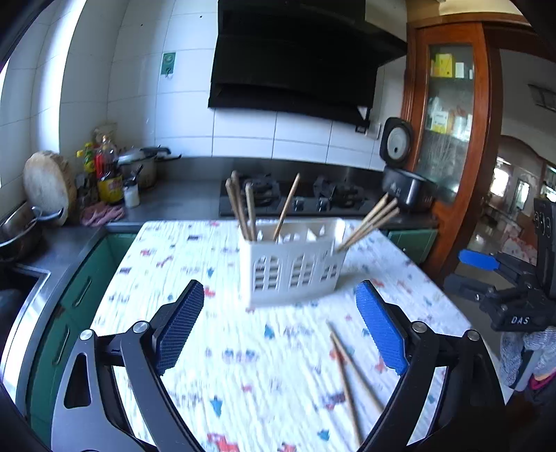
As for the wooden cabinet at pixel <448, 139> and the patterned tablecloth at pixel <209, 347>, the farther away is the wooden cabinet.
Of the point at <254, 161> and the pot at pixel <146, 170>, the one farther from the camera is the point at <254, 161>.
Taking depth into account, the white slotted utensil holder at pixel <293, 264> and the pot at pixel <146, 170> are 88 cm apart.
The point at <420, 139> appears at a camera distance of 109 cm.
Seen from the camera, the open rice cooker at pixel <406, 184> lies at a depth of 97 cm.
